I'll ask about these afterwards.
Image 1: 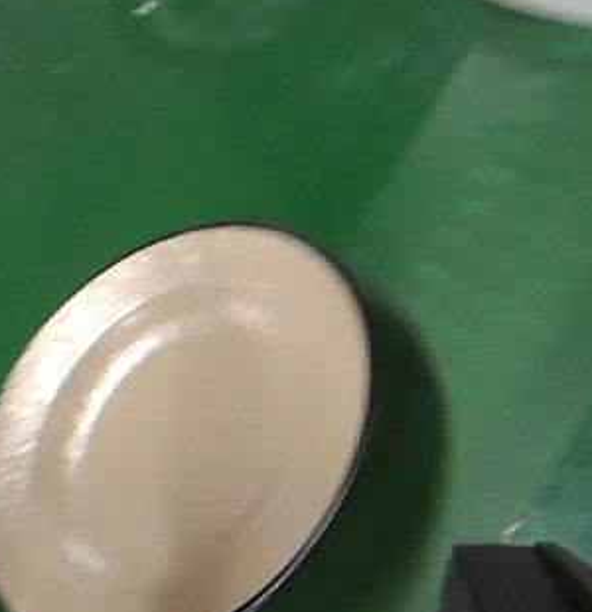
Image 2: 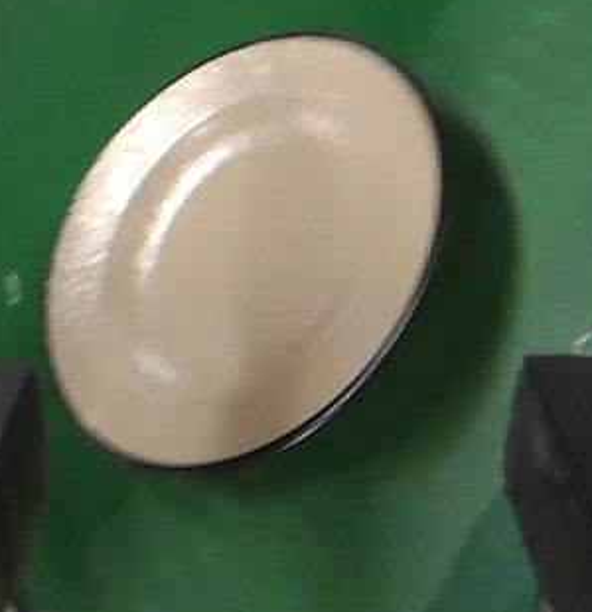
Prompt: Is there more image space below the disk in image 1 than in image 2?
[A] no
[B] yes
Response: A

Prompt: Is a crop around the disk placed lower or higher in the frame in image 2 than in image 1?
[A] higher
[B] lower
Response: A

